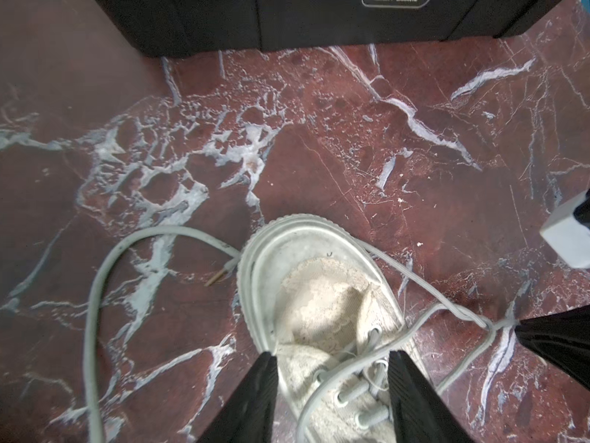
To face the black toolbox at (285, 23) head-on, the arm should shift in its camera frame up.
The lateral move that lines the hand up with the black toolbox is 3.6 cm left.
The camera sees the black toolbox at a depth of 19.2 cm.
The fingertips would draw even with the shoe after a forward move of 6.1 cm.
To bring the tool in line with the shoe, nudge it left.
